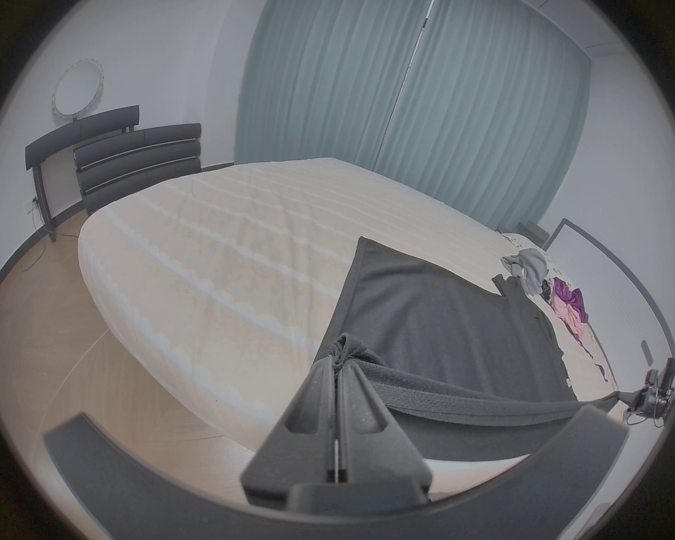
* **camera distance the point at (310, 118) minus the point at (440, 379):** 1.22 meters
* **the point at (409, 130) vs the point at (202, 238) nearer camera:** the point at (202, 238)
* **less depth (the point at (274, 120) vs the point at (315, 178)):** the point at (315, 178)
* **estimated depth of the point at (194, 145):** 1.26 meters
